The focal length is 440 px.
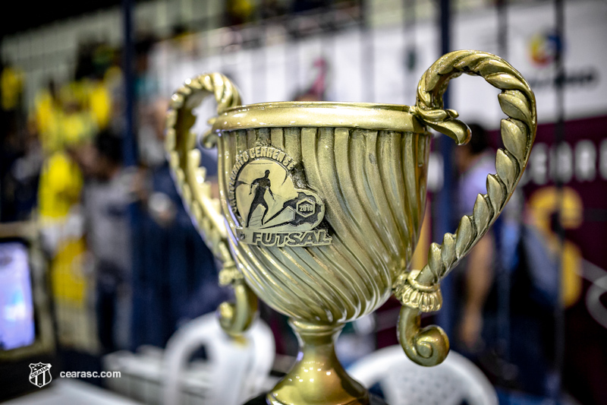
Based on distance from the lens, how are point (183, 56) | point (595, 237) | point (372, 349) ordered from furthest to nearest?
point (183, 56) → point (372, 349) → point (595, 237)

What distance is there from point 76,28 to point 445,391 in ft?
11.8

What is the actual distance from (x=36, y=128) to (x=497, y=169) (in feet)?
12.9

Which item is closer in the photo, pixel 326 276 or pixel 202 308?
pixel 326 276

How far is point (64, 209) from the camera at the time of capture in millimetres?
2760

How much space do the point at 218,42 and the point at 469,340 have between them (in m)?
1.88

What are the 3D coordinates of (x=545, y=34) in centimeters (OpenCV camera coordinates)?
(86, -60, 156)

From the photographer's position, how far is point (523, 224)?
1.62 m

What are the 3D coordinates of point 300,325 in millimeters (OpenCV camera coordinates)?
(-3, 119, 425)

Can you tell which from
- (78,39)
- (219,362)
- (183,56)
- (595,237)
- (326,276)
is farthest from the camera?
(78,39)

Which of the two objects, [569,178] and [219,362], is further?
[569,178]

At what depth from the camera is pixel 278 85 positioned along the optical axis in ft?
6.98

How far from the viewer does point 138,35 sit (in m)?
2.76

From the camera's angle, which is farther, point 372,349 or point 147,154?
point 147,154

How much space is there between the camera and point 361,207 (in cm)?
35

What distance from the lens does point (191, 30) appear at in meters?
2.52

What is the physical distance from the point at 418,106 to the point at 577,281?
1.59 meters

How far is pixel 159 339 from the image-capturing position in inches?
84.9

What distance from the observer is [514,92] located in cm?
32

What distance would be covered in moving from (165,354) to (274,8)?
5.38ft

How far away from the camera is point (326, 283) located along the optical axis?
0.37 meters

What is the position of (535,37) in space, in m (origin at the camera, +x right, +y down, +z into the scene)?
(0.83, -0.59, 1.58)

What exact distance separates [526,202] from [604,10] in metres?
0.68
